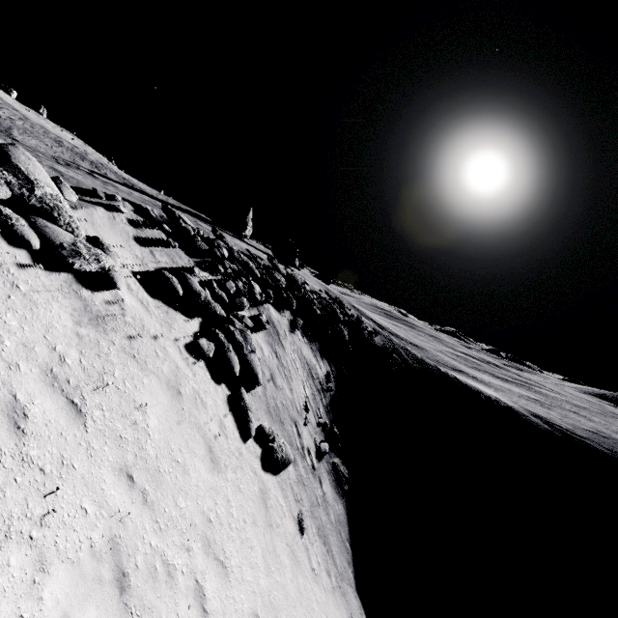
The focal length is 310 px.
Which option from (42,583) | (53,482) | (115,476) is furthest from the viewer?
(115,476)

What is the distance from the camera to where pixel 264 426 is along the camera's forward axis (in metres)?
12.6

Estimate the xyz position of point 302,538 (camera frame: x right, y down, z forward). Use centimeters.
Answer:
(-24, 886, 1194)

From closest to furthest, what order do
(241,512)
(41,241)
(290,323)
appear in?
(41,241)
(241,512)
(290,323)

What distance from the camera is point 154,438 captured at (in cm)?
732

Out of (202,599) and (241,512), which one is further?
(241,512)

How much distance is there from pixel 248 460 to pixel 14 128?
149 feet

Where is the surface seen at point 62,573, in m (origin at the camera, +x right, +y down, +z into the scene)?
(-3.51, 3.76, 4.39)

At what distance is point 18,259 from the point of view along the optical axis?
638cm

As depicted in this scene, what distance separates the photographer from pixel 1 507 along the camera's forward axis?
13.5 ft

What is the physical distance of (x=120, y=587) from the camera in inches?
200

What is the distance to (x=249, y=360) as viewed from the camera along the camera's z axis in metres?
13.4

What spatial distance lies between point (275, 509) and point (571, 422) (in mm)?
70115

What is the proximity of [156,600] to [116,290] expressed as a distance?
7127 millimetres

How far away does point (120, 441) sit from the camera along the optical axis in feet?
21.0

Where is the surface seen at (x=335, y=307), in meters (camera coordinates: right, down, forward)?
(2.62, -0.14, 30.44)

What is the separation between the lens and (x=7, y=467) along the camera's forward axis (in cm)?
440

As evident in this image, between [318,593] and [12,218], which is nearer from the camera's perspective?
[12,218]

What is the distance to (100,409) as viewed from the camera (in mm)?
6402

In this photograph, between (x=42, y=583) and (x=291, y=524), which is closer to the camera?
(x=42, y=583)

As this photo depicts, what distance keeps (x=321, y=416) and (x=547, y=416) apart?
55.8m

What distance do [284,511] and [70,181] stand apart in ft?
49.4

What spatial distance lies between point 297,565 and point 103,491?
8.39 m
